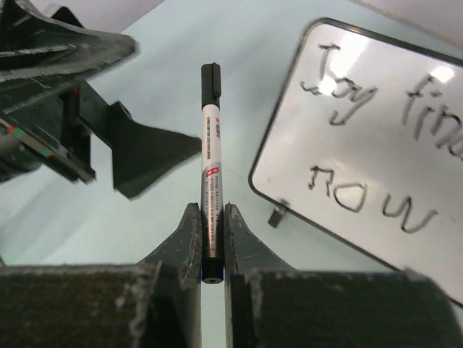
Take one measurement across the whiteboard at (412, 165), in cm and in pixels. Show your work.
True span ≈ 20.7 cm
Endpoints: (377, 258), (453, 60)
Apparent span = √((453 − 377)² + (258 − 60)²) = 212 px
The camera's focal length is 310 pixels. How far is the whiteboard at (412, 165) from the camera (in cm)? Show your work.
Depth = focal length × true span ÷ apparent span = 310 × 20.7 ÷ 212 = 30.3 cm
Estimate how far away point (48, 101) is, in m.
0.212
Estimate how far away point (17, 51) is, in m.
0.170
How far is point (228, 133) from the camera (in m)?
0.469
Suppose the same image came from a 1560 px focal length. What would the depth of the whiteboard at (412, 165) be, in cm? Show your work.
Depth = focal length × true span ÷ apparent span = 1560 × 20.7 ÷ 212 = 152.3 cm
